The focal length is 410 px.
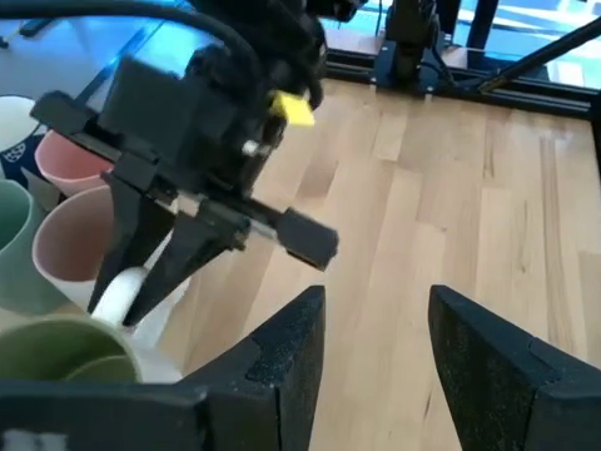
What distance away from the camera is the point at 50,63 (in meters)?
2.360

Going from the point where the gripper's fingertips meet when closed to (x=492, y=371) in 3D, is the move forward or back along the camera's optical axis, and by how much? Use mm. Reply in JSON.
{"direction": "back", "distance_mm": 40}

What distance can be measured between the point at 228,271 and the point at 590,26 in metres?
0.669

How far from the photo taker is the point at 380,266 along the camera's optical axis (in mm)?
564

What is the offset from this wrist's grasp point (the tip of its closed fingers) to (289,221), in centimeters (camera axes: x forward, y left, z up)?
(12.7, 2.6, 2.3)

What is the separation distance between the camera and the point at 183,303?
55.0 centimetres

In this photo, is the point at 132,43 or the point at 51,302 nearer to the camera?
the point at 51,302

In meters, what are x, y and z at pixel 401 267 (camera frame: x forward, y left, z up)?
(0.562, -0.143, -0.059)

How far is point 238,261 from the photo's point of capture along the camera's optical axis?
0.584 meters

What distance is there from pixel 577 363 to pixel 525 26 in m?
2.948

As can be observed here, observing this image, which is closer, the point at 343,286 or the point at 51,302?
the point at 51,302

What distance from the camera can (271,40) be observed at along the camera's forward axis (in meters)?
0.209

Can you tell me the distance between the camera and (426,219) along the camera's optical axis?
23.81 inches

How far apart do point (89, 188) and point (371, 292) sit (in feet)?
1.153

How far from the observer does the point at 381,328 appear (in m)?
0.513

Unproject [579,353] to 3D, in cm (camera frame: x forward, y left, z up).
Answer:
(47.5, -35.1, -16.2)

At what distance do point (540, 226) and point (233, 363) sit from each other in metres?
0.644

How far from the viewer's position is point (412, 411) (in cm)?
45.4

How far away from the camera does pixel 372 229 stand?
600mm

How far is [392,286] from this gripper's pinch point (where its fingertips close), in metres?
0.456

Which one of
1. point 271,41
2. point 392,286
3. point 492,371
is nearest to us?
point 492,371

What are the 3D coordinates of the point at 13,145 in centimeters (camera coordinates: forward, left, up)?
(35.3, 23.4, 6.5)

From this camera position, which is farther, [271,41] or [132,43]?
[132,43]

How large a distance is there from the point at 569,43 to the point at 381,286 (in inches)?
19.92

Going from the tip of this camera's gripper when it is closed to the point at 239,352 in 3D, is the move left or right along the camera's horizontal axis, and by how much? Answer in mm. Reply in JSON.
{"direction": "left", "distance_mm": 30}

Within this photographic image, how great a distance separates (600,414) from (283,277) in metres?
0.528

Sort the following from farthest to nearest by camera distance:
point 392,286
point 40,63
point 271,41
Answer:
point 40,63 → point 392,286 → point 271,41
